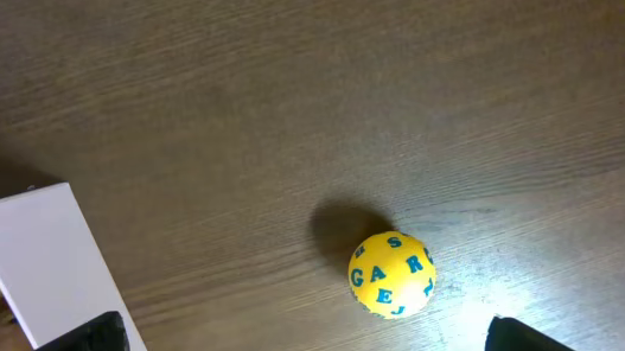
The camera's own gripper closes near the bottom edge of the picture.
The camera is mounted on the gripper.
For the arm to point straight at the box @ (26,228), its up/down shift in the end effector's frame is 0.05 meters down.
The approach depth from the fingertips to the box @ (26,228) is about 0.14 meters.
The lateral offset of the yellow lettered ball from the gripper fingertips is 0.06 meters to the right.
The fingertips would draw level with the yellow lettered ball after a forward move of 0.15 meters.
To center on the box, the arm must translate left.
